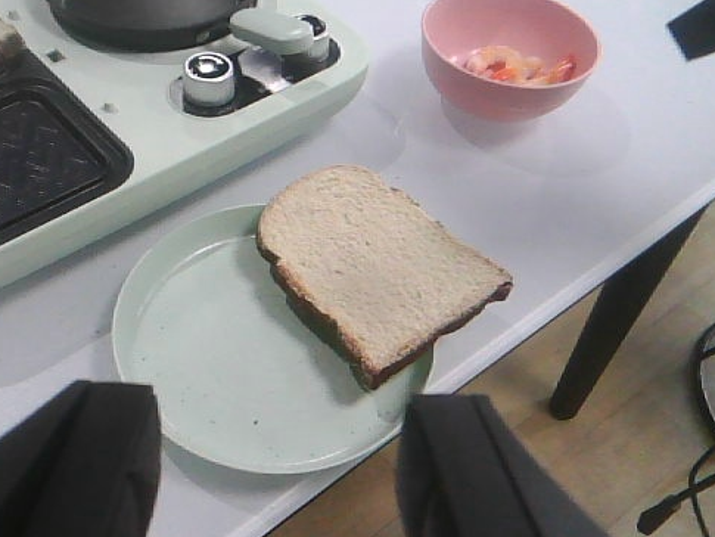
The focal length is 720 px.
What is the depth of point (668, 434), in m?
1.336
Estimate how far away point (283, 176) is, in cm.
52.2
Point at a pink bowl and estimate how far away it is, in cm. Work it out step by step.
Position in the image: (468, 19)
Edge pixels: (423, 53), (599, 53)
Span in the image = 599 - 423 = 176 px
Physical span ~ 13.5 cm
Depth = focal length * physical span / span in the image = 720 * 13.5 / 176 = 55.2 cm
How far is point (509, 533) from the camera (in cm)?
8.1
